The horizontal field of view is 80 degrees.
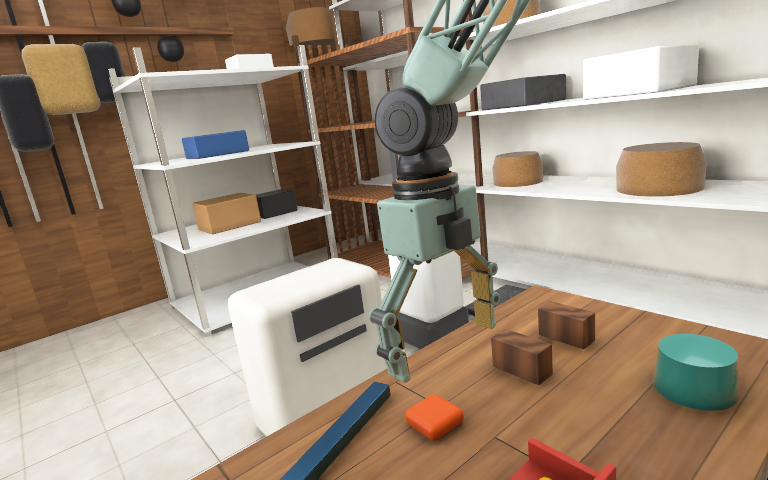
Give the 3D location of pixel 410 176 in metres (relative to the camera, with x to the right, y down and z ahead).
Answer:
(0.034, -0.082, 0.596)

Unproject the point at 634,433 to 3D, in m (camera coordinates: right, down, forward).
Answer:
(0.350, 0.270, 0.642)

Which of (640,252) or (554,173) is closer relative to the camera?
(640,252)

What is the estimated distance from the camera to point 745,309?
2.27m

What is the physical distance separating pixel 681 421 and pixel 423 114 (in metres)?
0.56

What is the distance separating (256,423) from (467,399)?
1.39 metres

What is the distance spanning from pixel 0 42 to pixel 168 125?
3.383ft

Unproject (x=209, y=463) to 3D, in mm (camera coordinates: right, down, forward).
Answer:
(-673, 861, 1773)

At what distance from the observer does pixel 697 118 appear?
246.6 cm

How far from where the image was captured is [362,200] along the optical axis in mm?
3358

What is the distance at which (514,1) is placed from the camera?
268.2cm

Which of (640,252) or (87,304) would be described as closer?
(640,252)

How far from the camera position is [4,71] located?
2.89 m

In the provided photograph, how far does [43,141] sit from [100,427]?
1.84 metres

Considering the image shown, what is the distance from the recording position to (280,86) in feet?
13.33

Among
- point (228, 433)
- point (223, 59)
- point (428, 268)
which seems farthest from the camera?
point (223, 59)

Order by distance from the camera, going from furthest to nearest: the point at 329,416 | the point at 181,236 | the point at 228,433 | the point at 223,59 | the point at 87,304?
1. the point at 223,59
2. the point at 87,304
3. the point at 181,236
4. the point at 228,433
5. the point at 329,416

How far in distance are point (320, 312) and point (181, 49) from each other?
2.63m

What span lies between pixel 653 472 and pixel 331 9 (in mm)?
3893

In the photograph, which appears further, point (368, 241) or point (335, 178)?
point (335, 178)

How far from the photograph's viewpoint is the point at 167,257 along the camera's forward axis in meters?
3.39

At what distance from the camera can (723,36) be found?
229.1 centimetres

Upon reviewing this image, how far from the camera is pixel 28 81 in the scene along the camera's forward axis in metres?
2.77
